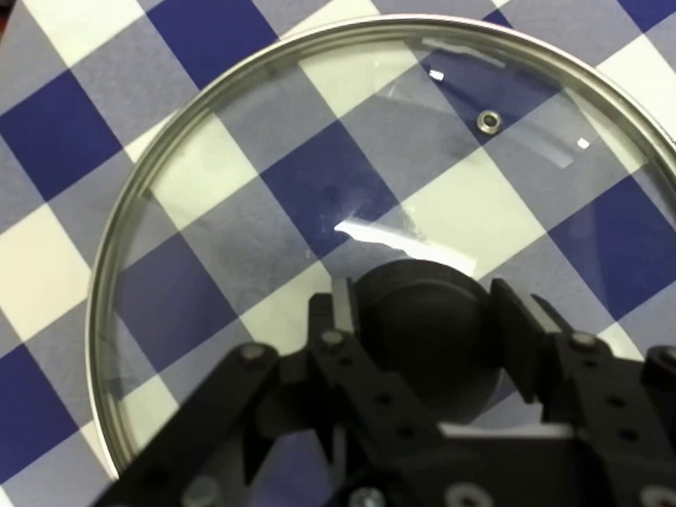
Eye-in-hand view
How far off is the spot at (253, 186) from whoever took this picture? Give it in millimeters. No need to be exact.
The distance between the camera and the spot at (253, 186) comes out to 216 millimetres.
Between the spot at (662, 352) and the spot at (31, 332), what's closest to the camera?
Of the spot at (662, 352) and the spot at (31, 332), the one in front from the camera's view is the spot at (662, 352).
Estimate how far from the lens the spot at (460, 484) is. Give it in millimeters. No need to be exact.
The depth of the spot at (460, 484) is 75 millimetres.
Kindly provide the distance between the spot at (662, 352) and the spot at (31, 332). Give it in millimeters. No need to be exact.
Measured in 3D, the distance from the spot at (662, 352) to the spot at (31, 332) is 231 millimetres.
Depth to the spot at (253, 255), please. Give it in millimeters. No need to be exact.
The photo places the spot at (253, 255) at a depth of 216 millimetres.
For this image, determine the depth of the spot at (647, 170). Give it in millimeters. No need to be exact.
The range from the camera to the spot at (647, 170) is 211 millimetres.
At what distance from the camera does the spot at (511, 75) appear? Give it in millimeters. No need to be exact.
The spot at (511, 75) lies at roughly 211 millimetres from the camera.
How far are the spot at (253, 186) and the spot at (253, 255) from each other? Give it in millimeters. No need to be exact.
From the spot at (253, 186) to the spot at (253, 255) it is 29 millimetres.
